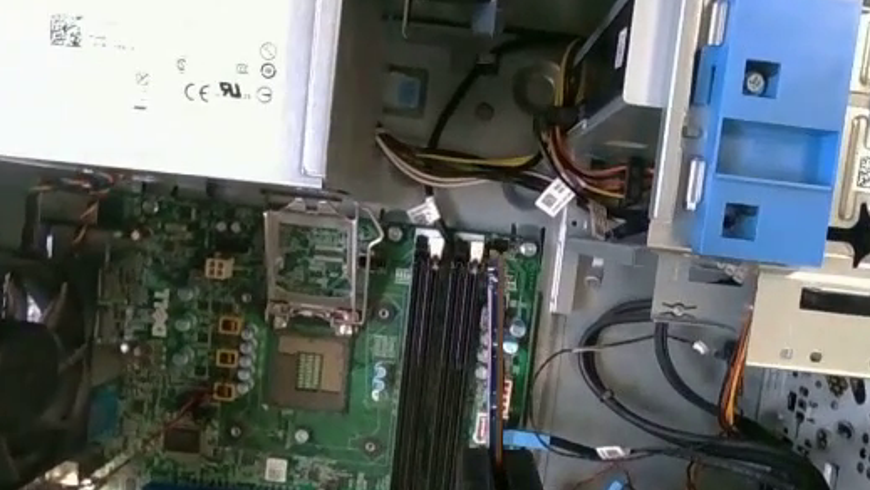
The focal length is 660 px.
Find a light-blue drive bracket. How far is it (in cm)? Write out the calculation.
Position in the image: (760, 114)
Edge pixels: (693, 114), (840, 136)
Size in pixels = √((840 - 693)² + (136 - 114)²) = 149 px
True size ≈ 4.5 cm
Distance = focal length · true size / size in pixels = 660 · 4.5 / 149 = 19.9 cm
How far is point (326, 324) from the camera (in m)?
0.361
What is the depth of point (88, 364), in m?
0.313
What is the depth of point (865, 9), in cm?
20.6
